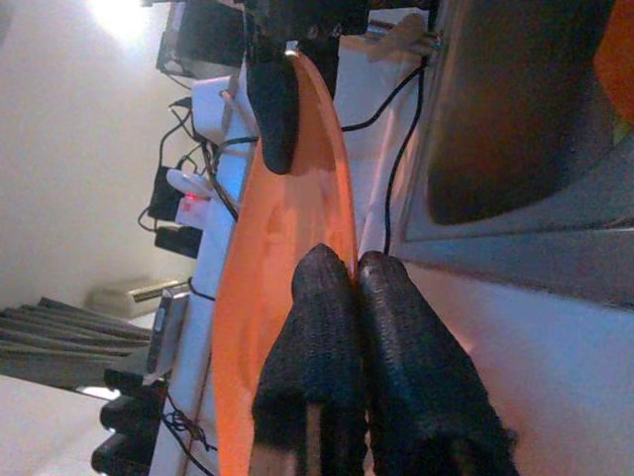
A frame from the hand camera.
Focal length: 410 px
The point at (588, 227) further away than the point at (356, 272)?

yes

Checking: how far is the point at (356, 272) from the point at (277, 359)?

36 mm

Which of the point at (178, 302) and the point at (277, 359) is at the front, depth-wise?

the point at (277, 359)

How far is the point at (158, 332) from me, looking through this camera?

455 mm

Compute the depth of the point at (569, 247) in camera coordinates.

130 mm

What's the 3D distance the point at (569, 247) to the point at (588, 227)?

9 mm

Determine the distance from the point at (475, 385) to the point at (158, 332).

454 mm

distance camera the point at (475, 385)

60 mm

